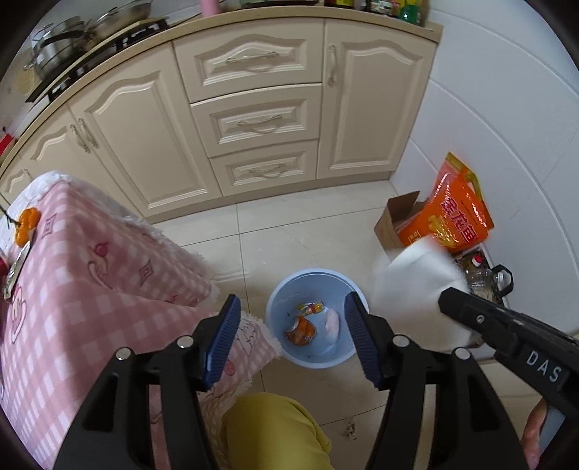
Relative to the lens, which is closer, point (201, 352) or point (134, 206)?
point (201, 352)

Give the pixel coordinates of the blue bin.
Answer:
[315,355]

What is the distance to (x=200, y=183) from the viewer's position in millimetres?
814

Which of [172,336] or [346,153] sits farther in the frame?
[346,153]

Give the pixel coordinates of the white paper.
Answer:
(413, 285)

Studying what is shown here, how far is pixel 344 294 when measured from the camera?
0.59 metres

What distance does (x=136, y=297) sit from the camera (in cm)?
13.9

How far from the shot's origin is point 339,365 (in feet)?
2.16

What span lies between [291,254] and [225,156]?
448mm

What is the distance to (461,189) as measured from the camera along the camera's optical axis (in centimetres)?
54.6

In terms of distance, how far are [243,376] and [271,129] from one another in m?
0.70

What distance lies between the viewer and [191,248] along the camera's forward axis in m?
0.89

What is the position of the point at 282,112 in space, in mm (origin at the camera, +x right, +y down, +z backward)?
(-30, -411, -628)

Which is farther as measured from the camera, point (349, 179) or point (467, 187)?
point (349, 179)

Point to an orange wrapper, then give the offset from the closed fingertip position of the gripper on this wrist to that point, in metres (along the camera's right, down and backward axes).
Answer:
[300,329], offset (0.028, 0.250, -0.552)

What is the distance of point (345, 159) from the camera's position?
2.849ft

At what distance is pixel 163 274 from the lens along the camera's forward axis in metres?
0.24

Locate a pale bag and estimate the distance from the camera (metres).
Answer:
(332, 322), 0.688 metres

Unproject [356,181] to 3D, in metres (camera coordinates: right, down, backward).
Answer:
(0.319, -0.293, -1.030)

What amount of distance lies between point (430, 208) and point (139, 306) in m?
0.78

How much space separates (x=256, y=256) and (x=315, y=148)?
1.562 feet
